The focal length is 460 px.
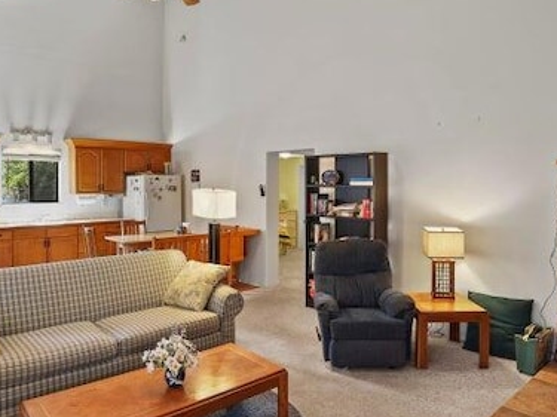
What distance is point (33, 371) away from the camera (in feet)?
9.78

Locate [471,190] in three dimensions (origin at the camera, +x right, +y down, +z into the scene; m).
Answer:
(1.91, -0.18, 4.59)

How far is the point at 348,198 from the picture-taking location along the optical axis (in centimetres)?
581

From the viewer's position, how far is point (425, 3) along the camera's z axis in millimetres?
4788

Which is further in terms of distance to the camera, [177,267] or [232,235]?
[232,235]

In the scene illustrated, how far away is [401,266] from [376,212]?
0.67m

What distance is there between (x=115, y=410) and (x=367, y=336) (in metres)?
2.11

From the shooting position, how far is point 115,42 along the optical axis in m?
8.17

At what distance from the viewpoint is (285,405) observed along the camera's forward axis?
2941mm

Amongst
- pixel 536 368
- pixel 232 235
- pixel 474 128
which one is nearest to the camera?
pixel 536 368

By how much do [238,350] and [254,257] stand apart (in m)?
3.75

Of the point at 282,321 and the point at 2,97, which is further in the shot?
the point at 2,97

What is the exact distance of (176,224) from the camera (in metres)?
8.24

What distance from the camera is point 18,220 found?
733 centimetres

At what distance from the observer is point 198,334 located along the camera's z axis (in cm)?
382

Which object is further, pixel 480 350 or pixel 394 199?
pixel 394 199

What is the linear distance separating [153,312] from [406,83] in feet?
11.4

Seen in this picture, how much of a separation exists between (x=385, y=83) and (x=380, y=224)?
1.59 m

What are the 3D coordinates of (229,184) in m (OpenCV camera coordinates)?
(-0.78, -0.38, 7.37)

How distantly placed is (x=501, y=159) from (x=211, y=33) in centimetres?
507

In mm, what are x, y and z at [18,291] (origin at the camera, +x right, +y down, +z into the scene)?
(-1964, 625, 3529)

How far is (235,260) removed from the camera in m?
6.88

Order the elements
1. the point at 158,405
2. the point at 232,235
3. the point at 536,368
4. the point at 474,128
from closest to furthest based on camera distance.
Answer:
the point at 158,405
the point at 536,368
the point at 474,128
the point at 232,235
